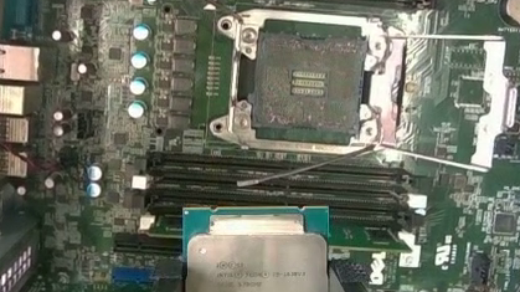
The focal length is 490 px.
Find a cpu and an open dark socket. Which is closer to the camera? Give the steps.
Cpu: at (252, 287), depth ≈ 14.6 cm
Open dark socket: at (309, 85), depth ≈ 27.0 cm
Comparison: 14.6 < 27.0
Answer: cpu
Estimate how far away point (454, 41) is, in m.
0.27
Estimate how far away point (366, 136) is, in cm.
26.9
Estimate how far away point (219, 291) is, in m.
0.15
